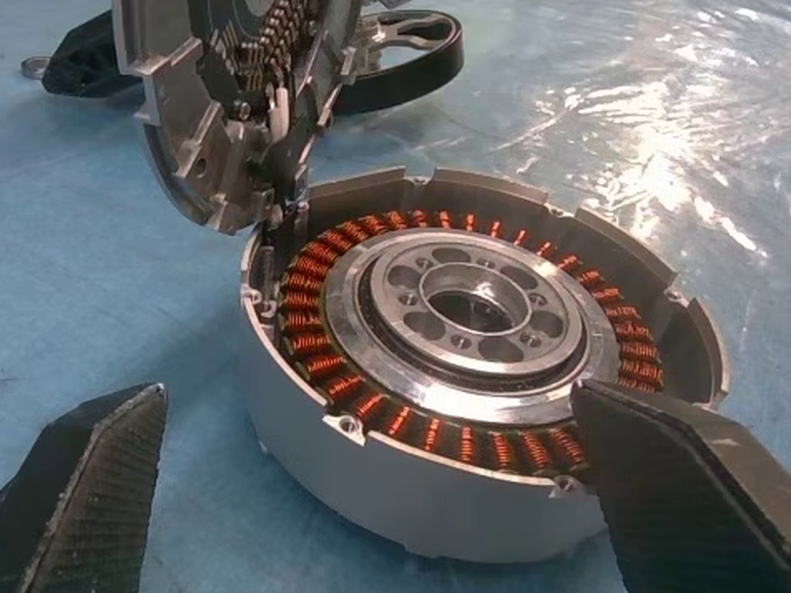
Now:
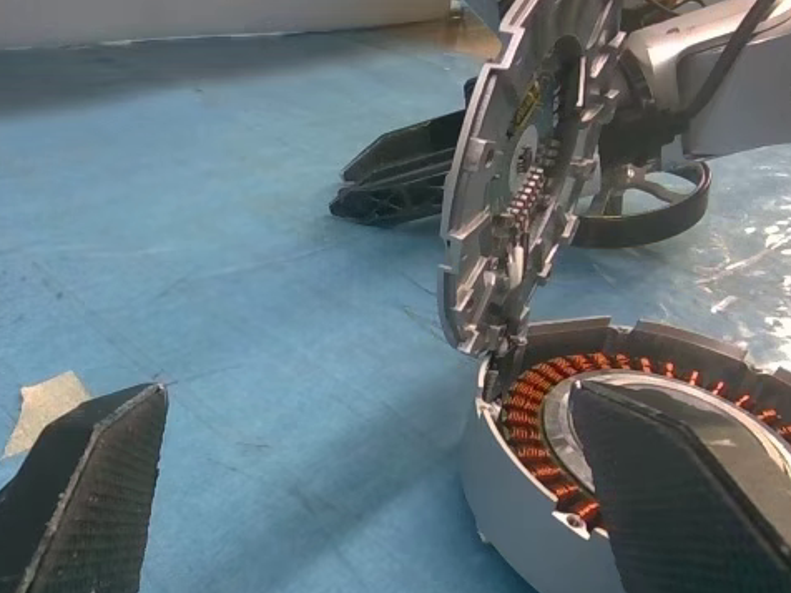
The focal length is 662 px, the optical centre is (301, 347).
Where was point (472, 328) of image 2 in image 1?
[220, 197]
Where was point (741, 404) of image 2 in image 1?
[543, 253]
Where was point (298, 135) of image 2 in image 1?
[70, 25]
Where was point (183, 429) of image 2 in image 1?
out of view
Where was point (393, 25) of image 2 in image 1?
out of view
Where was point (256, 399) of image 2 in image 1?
[1, 325]
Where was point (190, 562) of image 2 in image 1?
out of view
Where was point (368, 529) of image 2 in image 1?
hidden
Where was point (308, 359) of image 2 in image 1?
[69, 271]
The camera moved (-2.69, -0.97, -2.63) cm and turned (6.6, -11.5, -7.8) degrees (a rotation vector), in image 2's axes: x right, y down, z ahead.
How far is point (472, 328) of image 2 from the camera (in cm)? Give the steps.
Same point in image 1: (220, 197)
Lens distortion: small
Corrected for the turn = (220, 197) rotated by (-6.6, 11.5, 7.8) degrees = (369, 275)
Parallax in x = 369 - 472 = -103 px
Pixels from centre = 369 - 301 = 68 px
Depth = (focal length × move right - pixels from centre × move ahead) / parallax = (662 × (-2.69) - 68 × (-2.63)) / (-103) = (-1780.78 - (-178.84)) / (-103) = -1601.94 / (-103) = 15.6 cm
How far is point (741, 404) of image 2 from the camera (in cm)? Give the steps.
Same point in image 1: (543, 253)
Lens distortion: small
Corrected for the turn = (543, 253) rotated by (-6.6, 11.5, 7.8) degrees = (712, 371)
Parallax in y = 371 - 404 = -33 px
Pixels from centre = 371 - 347 = 24 px
Depth = (focal length × move down - pixels from centre × move ahead) / parallax = (662 × (-0.97) - 24 × (-2.63)) / (-33) = (-642.14 - (-63.12)) / (-33) = -579.02 / (-33) = 17.5 cm
